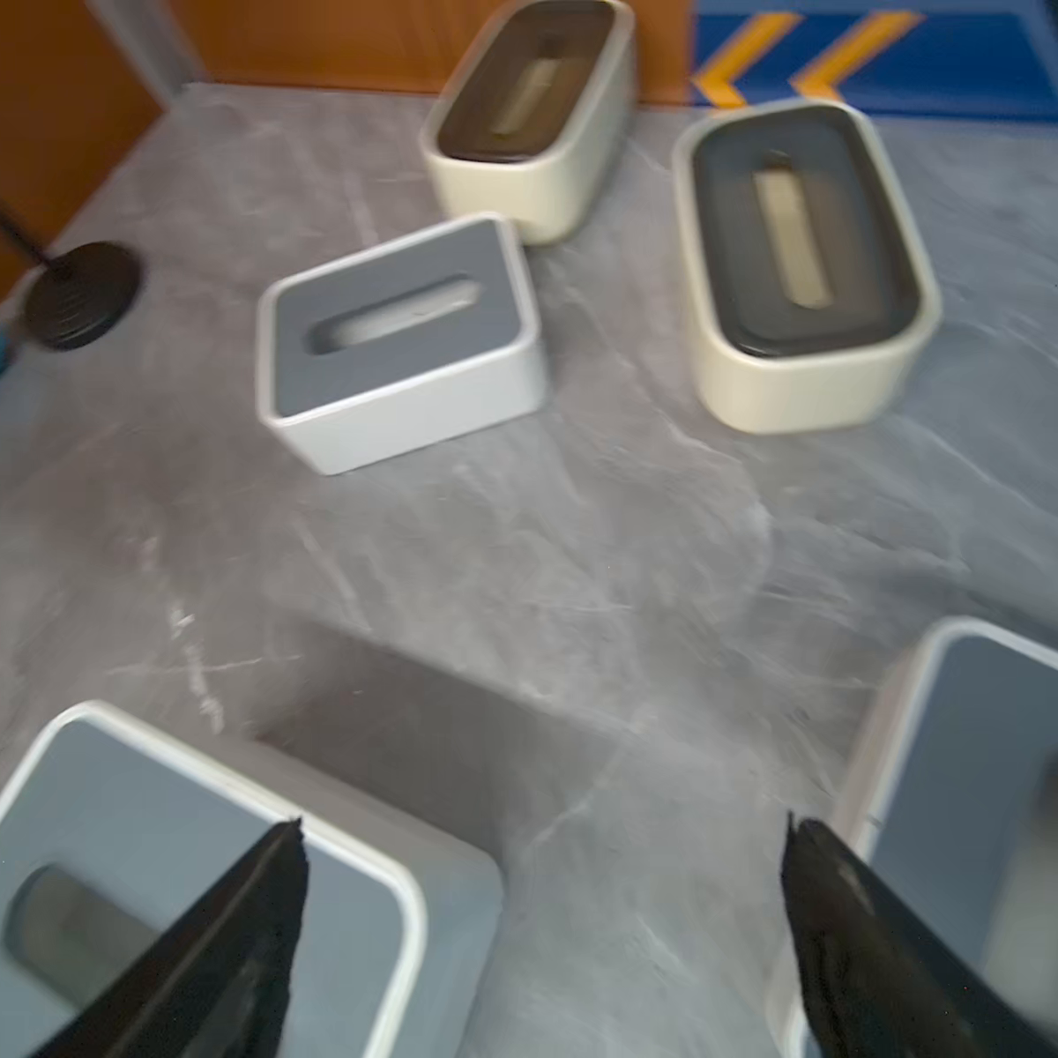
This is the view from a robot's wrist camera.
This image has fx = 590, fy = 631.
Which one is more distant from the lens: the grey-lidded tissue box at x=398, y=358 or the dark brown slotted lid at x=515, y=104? The more distant is the dark brown slotted lid.
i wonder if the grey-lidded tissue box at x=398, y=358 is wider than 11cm Yep.
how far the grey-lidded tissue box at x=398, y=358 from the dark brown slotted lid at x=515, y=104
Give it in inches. Around 8.9in.
